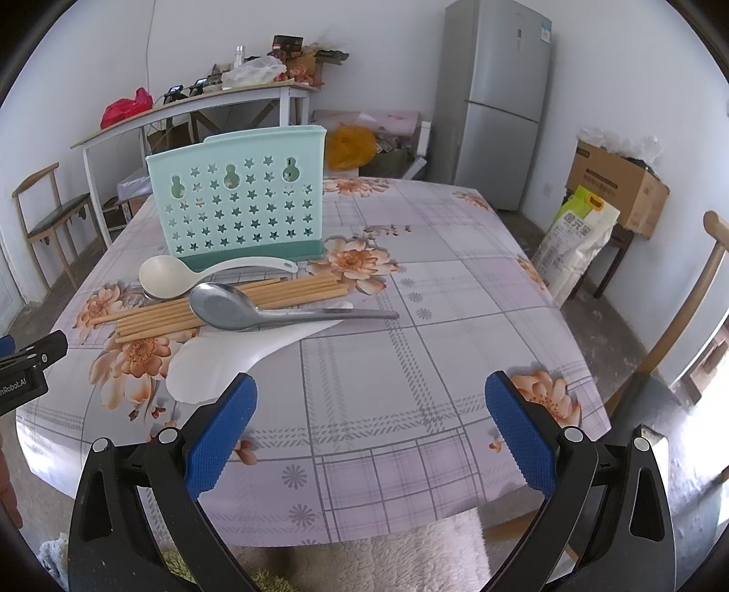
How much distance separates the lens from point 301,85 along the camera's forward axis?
810mm

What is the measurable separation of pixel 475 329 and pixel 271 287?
20.4 centimetres

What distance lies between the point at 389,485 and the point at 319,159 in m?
0.28

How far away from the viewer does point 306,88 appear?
0.94 m

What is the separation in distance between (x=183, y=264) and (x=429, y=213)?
388 mm

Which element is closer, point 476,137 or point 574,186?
point 574,186

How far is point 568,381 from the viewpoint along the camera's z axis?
0.684 feet

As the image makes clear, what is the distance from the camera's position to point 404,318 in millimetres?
259

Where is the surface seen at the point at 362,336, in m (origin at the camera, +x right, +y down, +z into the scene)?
(-0.009, 0.032, 0.237)

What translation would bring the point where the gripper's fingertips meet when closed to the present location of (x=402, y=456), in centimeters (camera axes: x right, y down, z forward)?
(1.7, 6.4, 2.8)

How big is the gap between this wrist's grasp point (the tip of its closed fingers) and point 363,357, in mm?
91

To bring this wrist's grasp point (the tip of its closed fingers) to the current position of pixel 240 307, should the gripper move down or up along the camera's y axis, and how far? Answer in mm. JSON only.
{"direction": "up", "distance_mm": 29}

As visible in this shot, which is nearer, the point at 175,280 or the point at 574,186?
the point at 175,280

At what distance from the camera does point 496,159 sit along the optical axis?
1.64 meters

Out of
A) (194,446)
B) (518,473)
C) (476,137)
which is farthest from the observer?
(476,137)

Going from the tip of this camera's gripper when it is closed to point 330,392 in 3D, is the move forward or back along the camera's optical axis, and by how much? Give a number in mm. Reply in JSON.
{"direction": "forward", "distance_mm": 62}

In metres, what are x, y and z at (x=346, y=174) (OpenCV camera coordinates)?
(-0.179, -0.809, 1.691)

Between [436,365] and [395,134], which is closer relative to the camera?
[436,365]

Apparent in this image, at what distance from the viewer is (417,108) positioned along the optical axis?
1875mm

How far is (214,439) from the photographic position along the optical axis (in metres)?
0.07

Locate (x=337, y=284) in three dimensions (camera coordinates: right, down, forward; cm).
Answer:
(-3.6, -1.4, 28.0)

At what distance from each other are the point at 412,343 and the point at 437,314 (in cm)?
4.7

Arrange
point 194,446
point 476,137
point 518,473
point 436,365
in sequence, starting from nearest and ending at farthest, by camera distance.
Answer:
1. point 194,446
2. point 518,473
3. point 436,365
4. point 476,137

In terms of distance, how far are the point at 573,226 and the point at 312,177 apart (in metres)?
1.19

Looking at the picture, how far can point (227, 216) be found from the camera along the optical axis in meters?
0.26

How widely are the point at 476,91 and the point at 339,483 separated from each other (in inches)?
77.27

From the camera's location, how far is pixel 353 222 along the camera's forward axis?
0.41 metres
